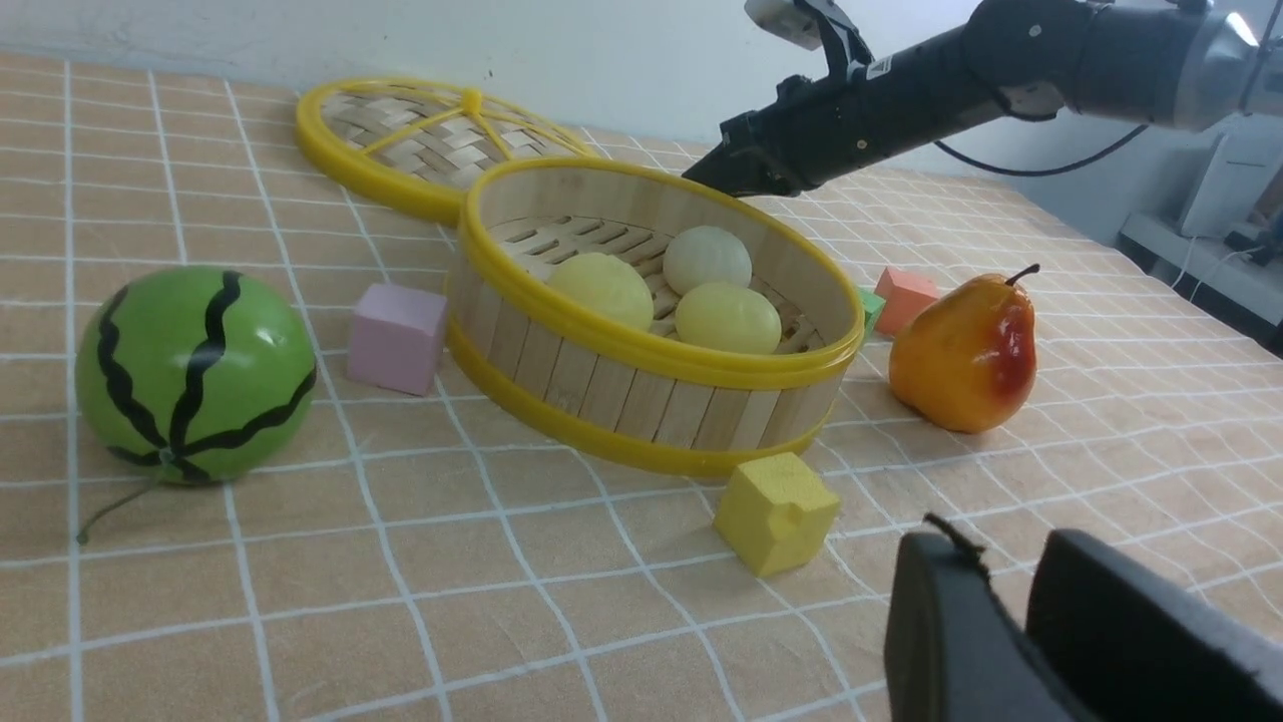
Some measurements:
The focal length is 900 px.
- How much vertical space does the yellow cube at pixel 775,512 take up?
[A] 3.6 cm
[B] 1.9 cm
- A
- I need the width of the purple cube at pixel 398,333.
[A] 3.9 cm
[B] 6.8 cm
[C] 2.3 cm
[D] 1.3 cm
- A
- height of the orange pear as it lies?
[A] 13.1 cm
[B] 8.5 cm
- B
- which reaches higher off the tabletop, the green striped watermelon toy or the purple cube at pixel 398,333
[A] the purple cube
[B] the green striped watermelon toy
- B
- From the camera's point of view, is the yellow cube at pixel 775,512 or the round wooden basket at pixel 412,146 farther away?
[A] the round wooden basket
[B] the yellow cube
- A
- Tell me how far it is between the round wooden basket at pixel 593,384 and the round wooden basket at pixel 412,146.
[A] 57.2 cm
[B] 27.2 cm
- B
